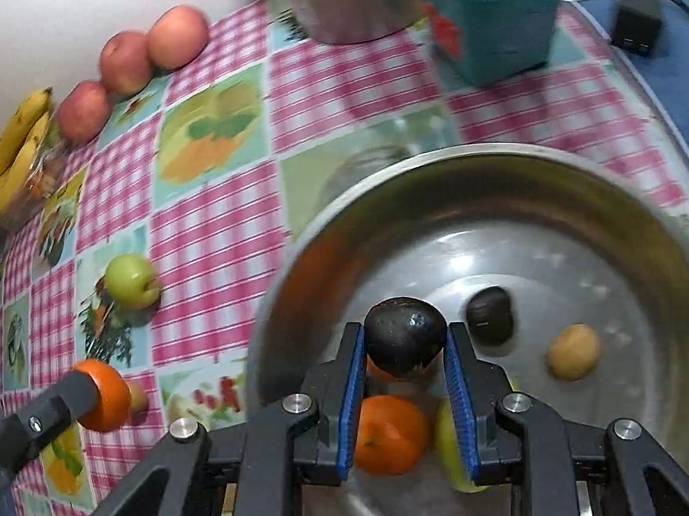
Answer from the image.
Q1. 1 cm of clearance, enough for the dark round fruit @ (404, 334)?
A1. no

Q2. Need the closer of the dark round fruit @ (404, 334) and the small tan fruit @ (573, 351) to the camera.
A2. dark round fruit

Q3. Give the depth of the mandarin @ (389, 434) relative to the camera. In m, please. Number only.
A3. 0.138

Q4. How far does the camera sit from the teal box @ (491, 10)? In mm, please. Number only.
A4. 168

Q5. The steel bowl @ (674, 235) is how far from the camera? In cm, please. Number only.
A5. 14.1

